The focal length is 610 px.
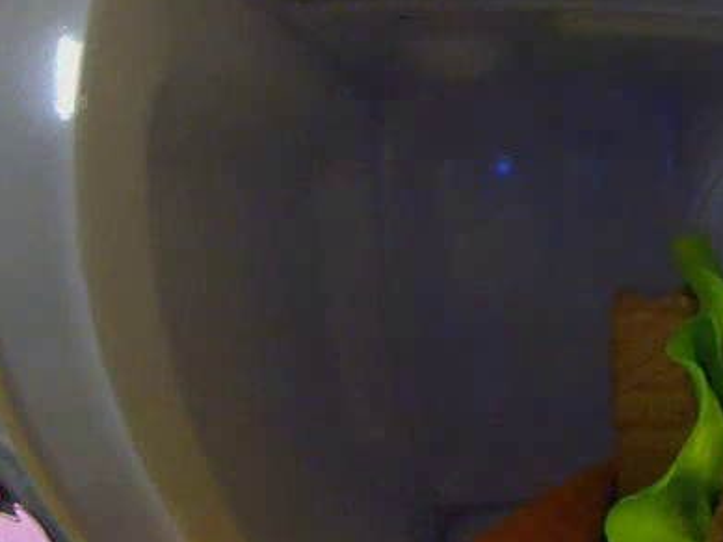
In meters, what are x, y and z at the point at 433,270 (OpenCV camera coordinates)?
(0.043, -0.001, 0.350)

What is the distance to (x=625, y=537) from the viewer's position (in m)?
0.09

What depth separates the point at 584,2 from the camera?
12.4 cm

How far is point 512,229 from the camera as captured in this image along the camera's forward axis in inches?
13.09

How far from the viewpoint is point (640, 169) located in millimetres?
299

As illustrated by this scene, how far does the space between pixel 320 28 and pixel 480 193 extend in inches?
7.47

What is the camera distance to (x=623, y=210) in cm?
31.0

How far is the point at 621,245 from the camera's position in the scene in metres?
0.32

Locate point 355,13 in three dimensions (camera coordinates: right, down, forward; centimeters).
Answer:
(-0.8, -7.4, 14.6)

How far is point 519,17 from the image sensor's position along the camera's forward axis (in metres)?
0.14

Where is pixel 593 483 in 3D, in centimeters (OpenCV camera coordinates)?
(4.5, 5.4, 11.6)

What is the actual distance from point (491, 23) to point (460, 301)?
226 mm

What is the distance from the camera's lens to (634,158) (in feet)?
0.98

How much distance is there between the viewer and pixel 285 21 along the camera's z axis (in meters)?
0.15
